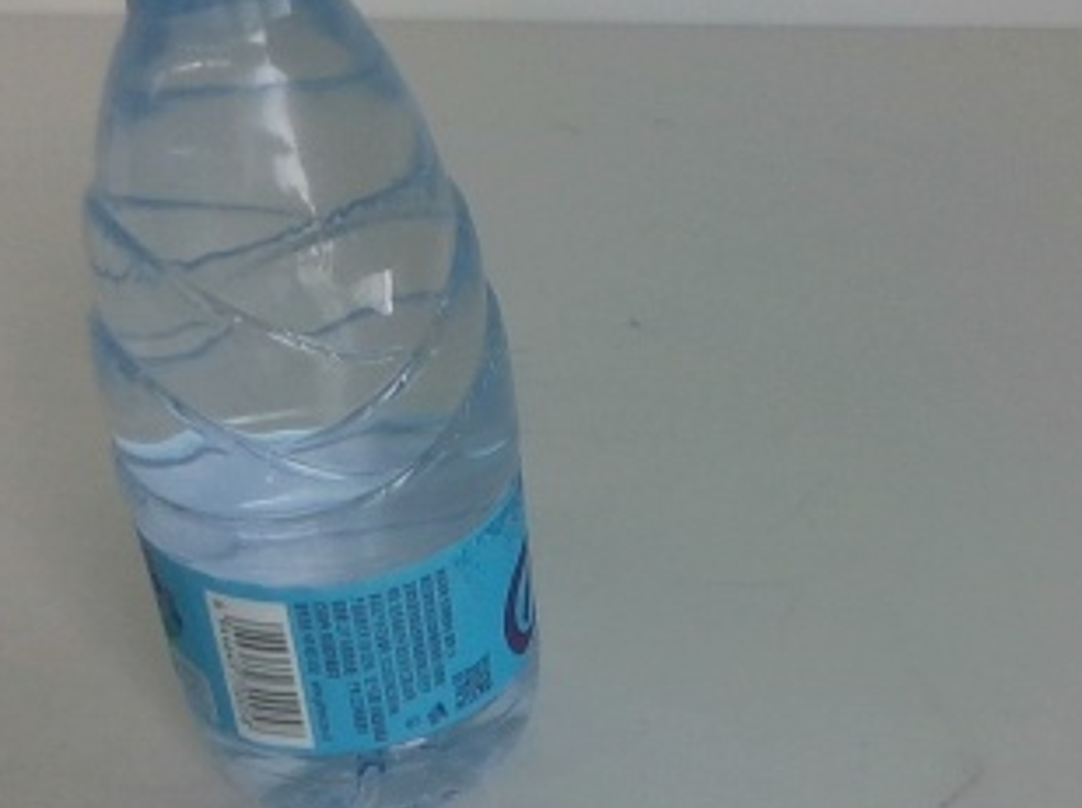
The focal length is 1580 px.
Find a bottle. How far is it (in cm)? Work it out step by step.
Pixel: (299, 323)
Edge pixels: (98, 382), (500, 324)
Size in pixels = √((500 - 98)² + (382 - 324)²) = 406 px
True size ≈ 6.2 cm
Depth = focal length × true size / size in pixels = 1580 × 6.2 / 406 = 24.1 cm
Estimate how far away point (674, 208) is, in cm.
48.7
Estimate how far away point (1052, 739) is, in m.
0.305
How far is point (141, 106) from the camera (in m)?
0.215
